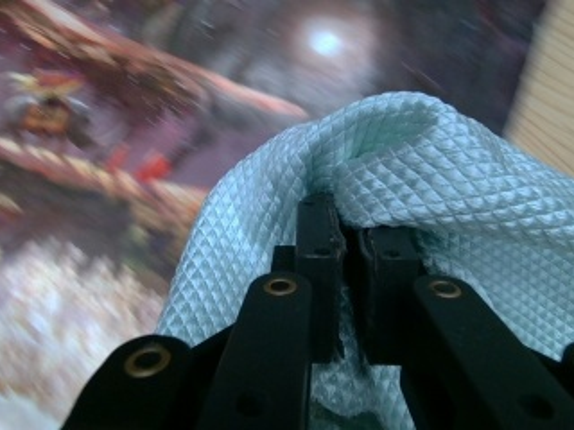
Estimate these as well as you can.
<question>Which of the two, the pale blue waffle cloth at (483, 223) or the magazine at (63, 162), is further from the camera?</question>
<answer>The magazine is the farther one.</answer>
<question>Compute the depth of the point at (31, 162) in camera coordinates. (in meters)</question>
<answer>Estimated at 0.130m.</answer>
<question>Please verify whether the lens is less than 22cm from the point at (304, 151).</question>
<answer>Yes.</answer>
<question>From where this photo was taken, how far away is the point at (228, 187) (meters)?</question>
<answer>Estimated at 0.101m.</answer>
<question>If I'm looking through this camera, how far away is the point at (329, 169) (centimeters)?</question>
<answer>9.7cm or so.</answer>
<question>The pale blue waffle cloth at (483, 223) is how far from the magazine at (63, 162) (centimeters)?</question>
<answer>That's roughly 12.6cm.</answer>
